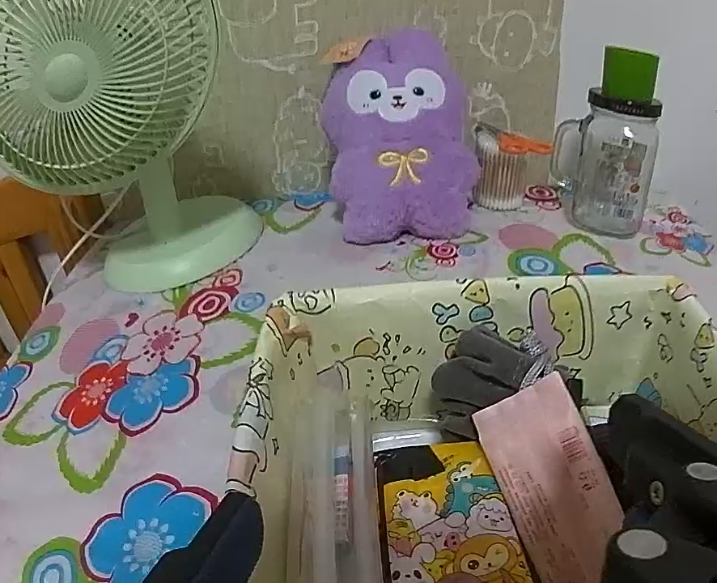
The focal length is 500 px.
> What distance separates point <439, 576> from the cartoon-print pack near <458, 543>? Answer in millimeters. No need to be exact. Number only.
14
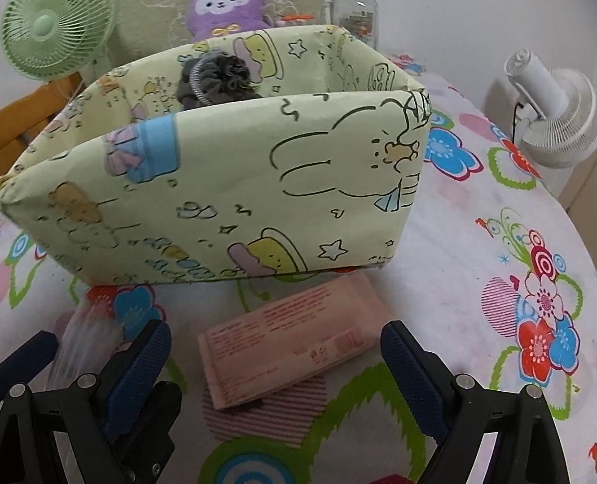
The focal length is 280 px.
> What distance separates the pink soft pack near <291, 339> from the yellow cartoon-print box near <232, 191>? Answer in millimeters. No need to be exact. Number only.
68
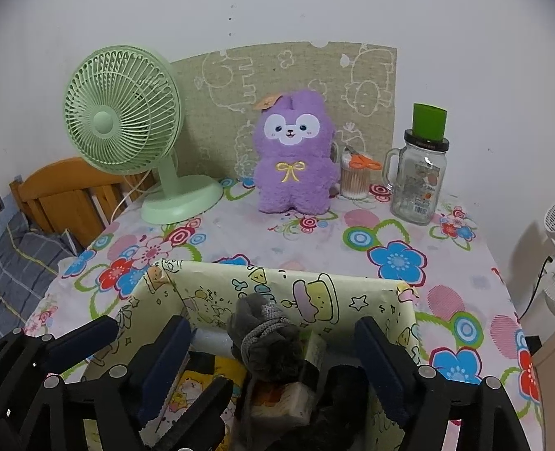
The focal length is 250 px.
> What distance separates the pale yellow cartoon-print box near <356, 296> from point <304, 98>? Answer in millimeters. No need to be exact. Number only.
369
